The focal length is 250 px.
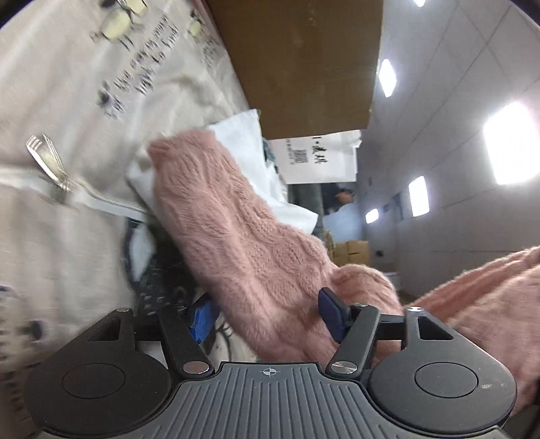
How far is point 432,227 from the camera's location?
3.178 meters

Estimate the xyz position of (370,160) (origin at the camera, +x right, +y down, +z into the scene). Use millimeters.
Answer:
(2158, -1515, 5167)

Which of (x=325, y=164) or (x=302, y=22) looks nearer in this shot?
(x=302, y=22)

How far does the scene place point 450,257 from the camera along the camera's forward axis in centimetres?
274.0

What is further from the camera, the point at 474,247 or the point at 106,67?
the point at 474,247

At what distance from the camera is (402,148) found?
12.486 feet

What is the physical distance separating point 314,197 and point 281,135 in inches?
53.38

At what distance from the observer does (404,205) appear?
4037mm

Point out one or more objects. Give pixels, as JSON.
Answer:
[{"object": "fuzzy pink cable-knit sweater", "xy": [236, 236]}, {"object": "printed sheet", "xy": [68, 101]}, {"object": "white garment", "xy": [243, 148]}]

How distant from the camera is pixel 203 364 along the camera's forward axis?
6.2 cm

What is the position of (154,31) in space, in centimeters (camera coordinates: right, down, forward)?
(-6.9, -11.4, 10.0)

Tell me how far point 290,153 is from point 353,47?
0.432m

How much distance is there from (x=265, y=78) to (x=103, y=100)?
0.397 m

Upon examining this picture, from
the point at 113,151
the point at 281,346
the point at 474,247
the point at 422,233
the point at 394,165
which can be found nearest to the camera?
the point at 113,151

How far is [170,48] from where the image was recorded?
123mm

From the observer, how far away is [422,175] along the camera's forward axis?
129.91 inches

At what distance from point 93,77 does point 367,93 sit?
51.0 cm

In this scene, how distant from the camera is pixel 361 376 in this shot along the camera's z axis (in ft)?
0.190
